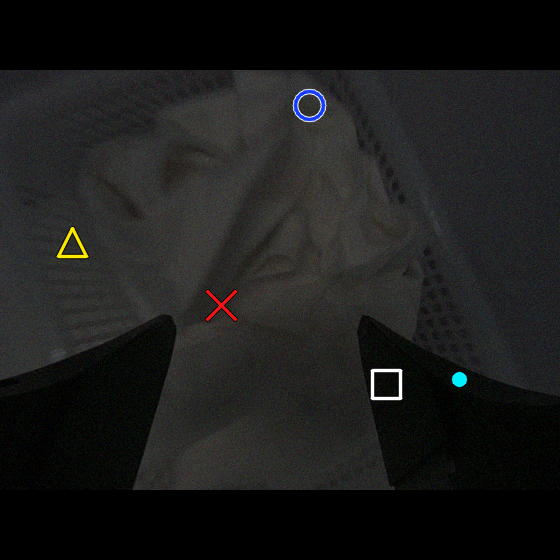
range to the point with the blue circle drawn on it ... 23.2 cm
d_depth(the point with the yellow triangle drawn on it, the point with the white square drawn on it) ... 12.3 cm
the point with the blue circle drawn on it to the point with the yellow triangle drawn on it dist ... 18.8 cm
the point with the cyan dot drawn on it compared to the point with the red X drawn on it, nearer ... the point with the cyan dot drawn on it
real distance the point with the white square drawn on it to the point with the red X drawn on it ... 14.1 cm
